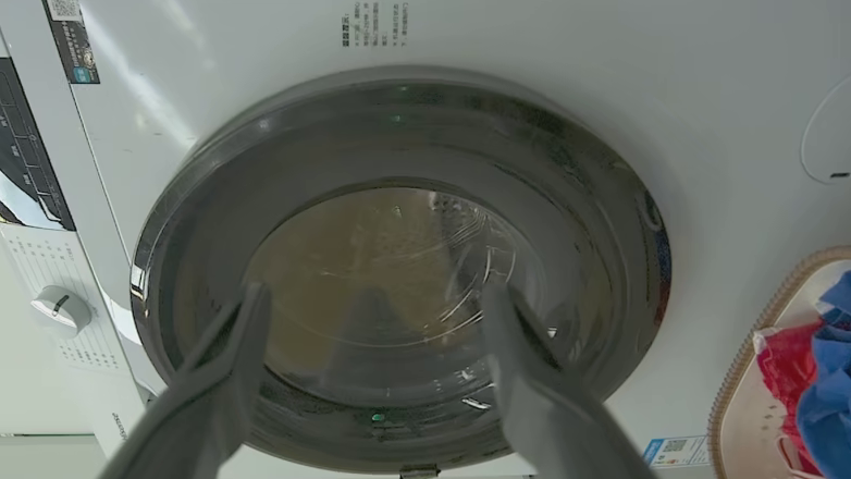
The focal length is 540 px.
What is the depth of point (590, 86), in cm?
40.8
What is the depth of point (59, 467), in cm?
142.5
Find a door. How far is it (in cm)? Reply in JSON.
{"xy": [579, 209], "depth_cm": 42.6}
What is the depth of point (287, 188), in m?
0.42
